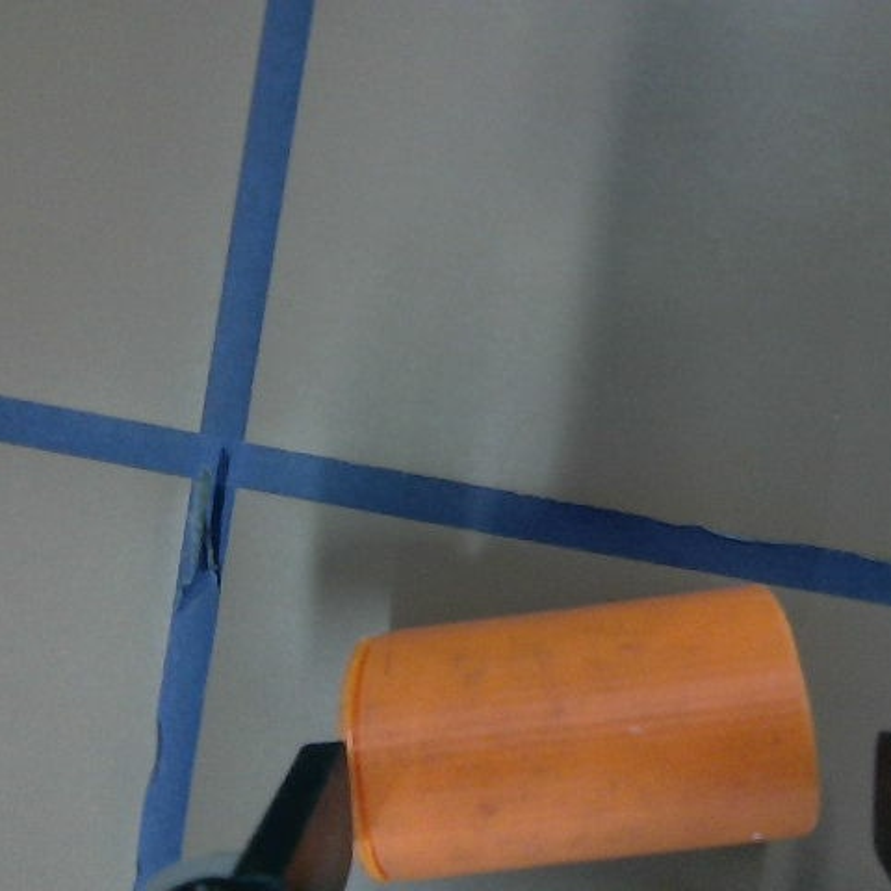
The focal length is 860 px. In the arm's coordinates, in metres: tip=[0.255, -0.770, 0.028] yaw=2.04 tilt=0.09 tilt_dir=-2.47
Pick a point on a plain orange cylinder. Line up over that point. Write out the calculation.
Plain orange cylinder: pixel (630, 728)
Spot straight below the gripper: (604, 757)
Error right in the picture ≈ 0.004 m
Error up in the picture ≈ 0.012 m
Picture right, in the arm's axes = (cos(yaw), sin(yaw)) = (cos(2.04), sin(2.04)) = (-0.452, 0.892)
Picture up, in the arm's axes = (-sin(yaw), cos(yaw)) = (-0.892, -0.452)
Move = error right × picture right + error up × picture up = 0.004 × (-0.452, 0.892) + 0.012 × (-0.892, -0.452) = (-0.013, -0.002) m
Goal = tip + move = (0.255, -0.770) + (-0.013, -0.002) = (0.242, -0.772) m
Distance to move = √((-0.013)² + (-0.002)²) = 0.013 m
Lined up before the move (within 0.02 m)? 0.013 < 0.02, so yes
